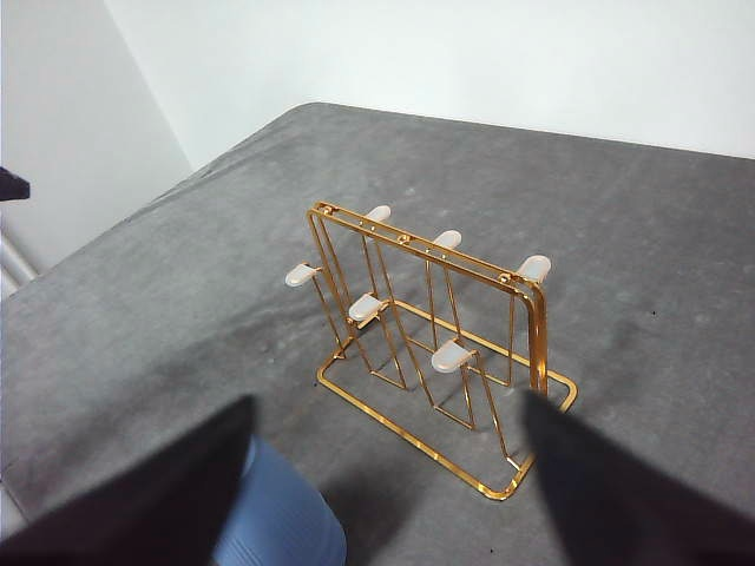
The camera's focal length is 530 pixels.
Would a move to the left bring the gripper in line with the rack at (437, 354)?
no
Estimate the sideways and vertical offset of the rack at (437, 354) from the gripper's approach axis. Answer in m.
right by 0.032m, down by 0.097m
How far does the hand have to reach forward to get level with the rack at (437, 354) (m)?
0.200m
